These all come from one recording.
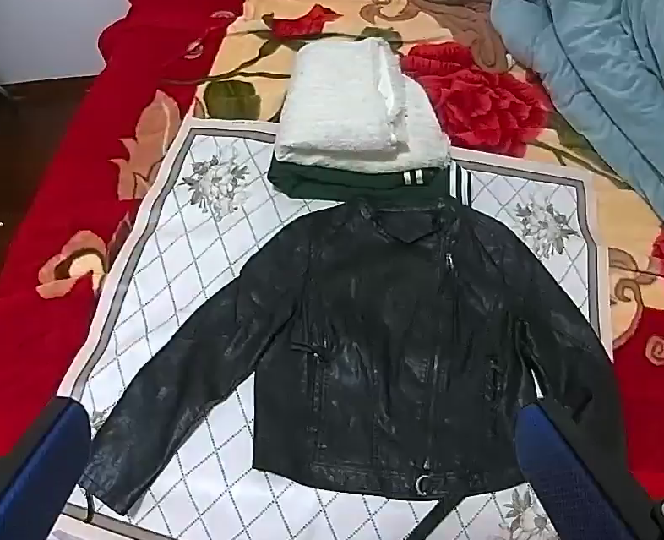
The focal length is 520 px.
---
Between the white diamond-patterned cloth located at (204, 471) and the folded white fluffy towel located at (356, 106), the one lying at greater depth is the folded white fluffy towel.
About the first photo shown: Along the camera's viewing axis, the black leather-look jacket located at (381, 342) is 80 cm out.
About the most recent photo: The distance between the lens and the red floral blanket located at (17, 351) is 77 cm.
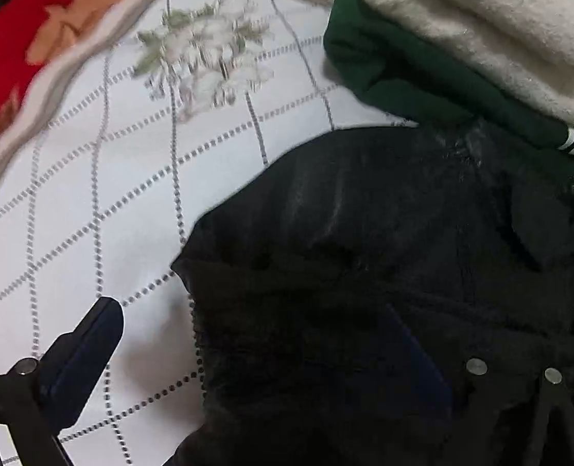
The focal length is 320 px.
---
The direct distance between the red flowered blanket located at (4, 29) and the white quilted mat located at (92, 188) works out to 33 cm.
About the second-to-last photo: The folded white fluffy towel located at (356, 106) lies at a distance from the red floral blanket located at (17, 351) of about 73 cm.
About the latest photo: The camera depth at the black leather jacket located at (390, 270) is 19 cm.
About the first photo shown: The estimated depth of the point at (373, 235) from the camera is 90 cm.
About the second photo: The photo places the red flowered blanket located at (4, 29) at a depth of 23 cm.
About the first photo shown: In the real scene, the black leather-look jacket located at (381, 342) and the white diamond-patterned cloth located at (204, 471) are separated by 33 cm, point to point.
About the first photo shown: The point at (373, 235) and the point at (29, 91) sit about 162 cm from each other.
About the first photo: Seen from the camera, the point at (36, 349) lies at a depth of 78 cm.
